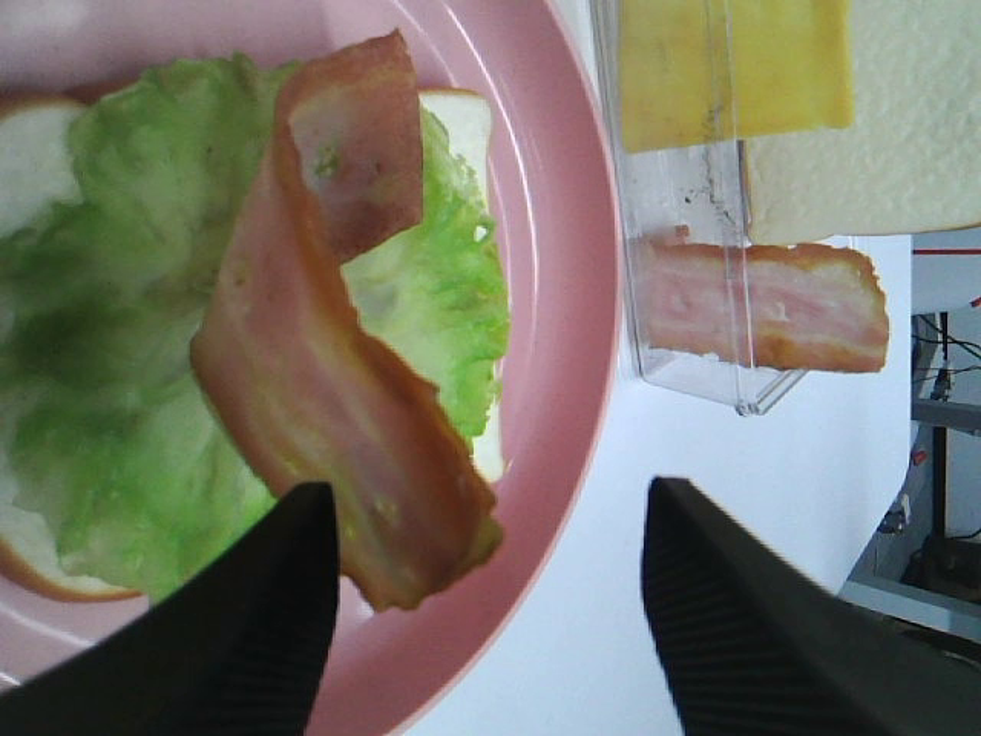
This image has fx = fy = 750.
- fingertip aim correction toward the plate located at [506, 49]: 1 centimetre right, 7 centimetres up
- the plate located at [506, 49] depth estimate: 21 centimetres
